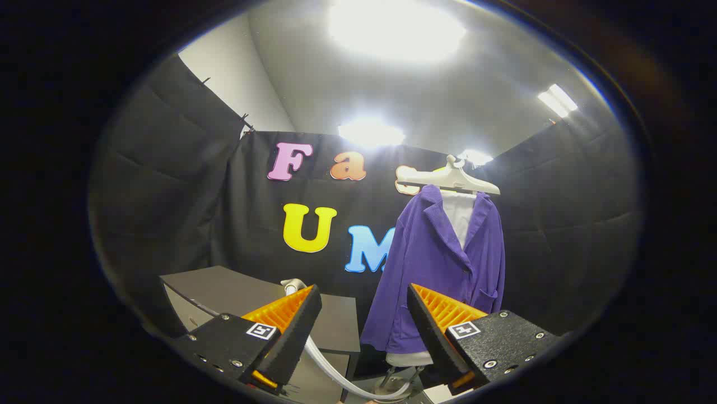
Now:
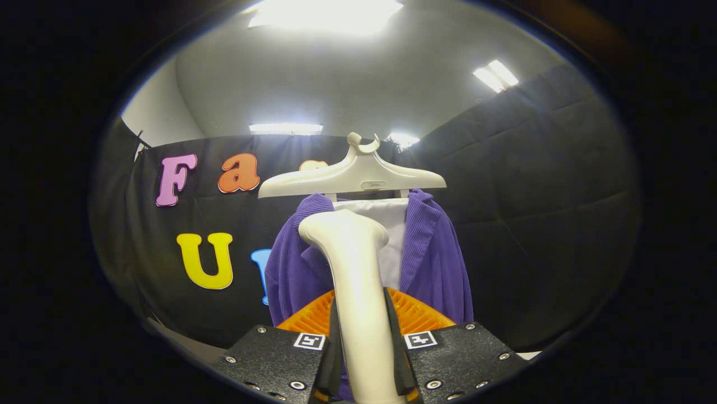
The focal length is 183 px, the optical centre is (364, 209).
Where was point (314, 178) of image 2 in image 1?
[426, 176]
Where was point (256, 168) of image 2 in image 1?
[363, 164]
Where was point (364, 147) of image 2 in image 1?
[456, 164]
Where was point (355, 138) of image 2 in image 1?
[452, 158]
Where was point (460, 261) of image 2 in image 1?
[501, 239]
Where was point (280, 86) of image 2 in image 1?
[373, 95]
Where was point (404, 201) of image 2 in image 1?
[474, 196]
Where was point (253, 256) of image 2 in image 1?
[350, 229]
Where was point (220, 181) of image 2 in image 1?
[332, 169]
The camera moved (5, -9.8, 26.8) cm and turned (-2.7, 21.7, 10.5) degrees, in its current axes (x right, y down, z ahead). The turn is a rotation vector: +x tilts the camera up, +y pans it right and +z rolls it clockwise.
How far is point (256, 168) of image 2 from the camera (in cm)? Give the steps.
Same point in image 1: (363, 164)
Lens distortion: too large to triangulate
Depth by eye ≈ 79.2 cm
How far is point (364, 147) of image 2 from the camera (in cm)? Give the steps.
Same point in image 1: (456, 164)
Lens distortion: too large to triangulate
Depth by eye ≈ 33.7 cm
